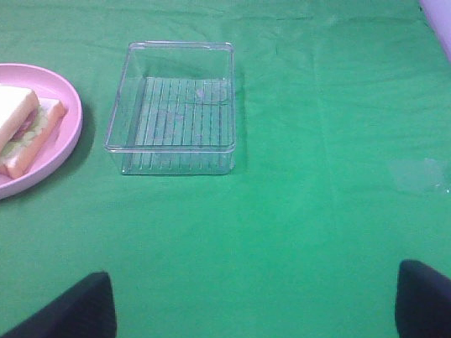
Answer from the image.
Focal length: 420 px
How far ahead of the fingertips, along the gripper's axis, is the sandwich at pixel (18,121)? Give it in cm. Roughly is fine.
35
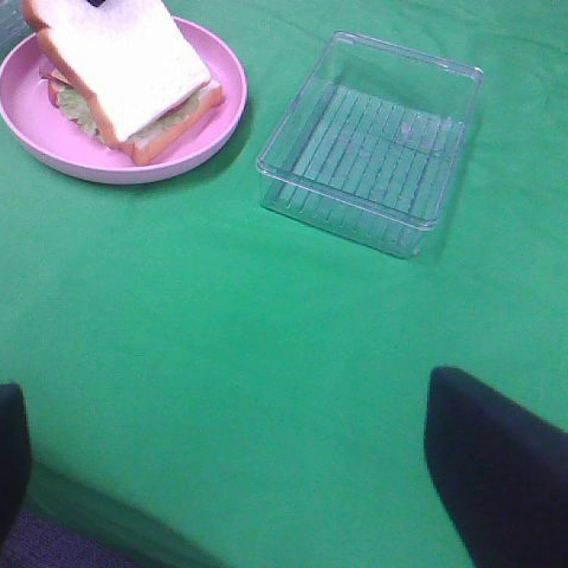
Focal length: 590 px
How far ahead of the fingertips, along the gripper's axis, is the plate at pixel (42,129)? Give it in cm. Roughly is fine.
40
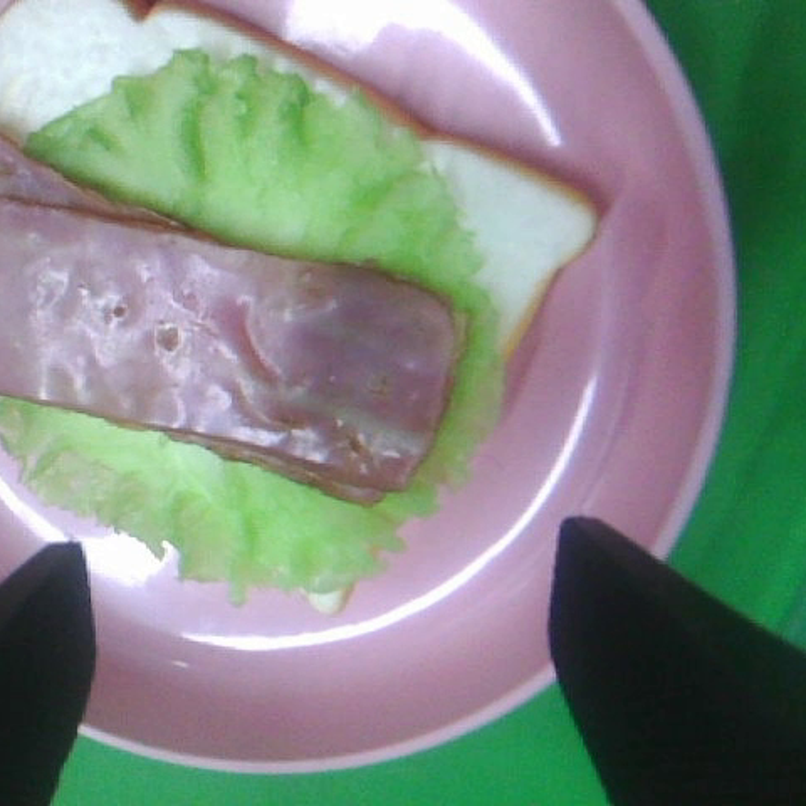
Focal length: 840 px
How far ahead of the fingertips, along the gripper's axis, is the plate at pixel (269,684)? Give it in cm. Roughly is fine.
7
